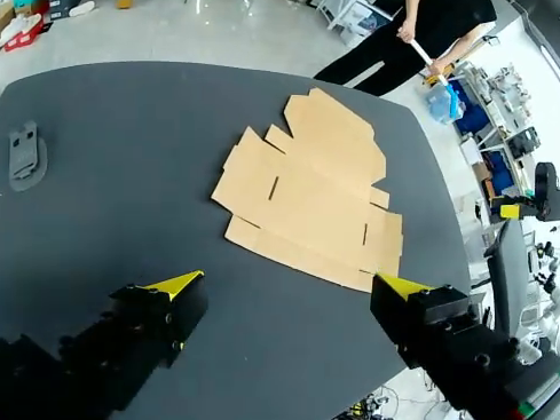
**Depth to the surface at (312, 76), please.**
Approximately 1.74m

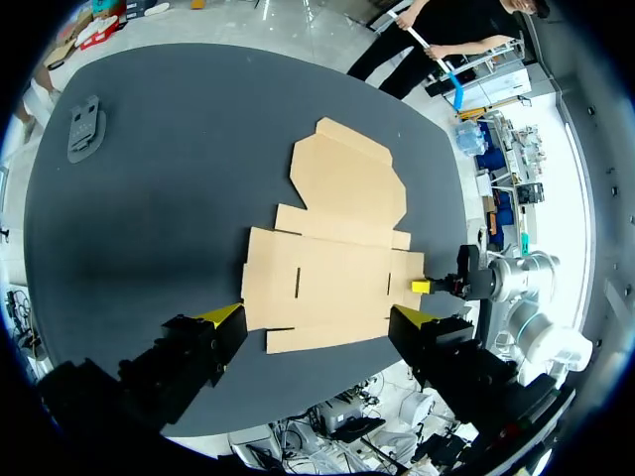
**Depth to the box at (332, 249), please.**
Approximately 0.33m

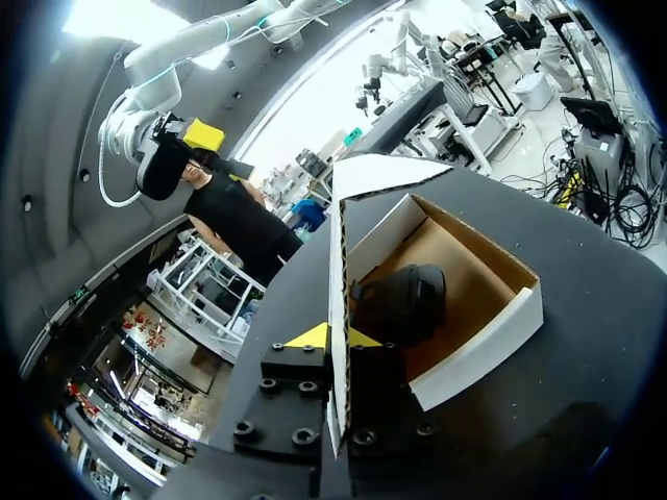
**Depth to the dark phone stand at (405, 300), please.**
Approximately 0.16m

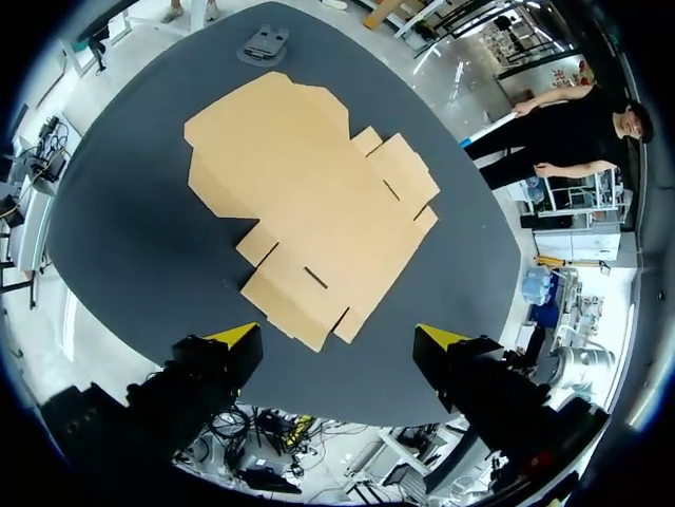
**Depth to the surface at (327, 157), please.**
Approximately 0.31m

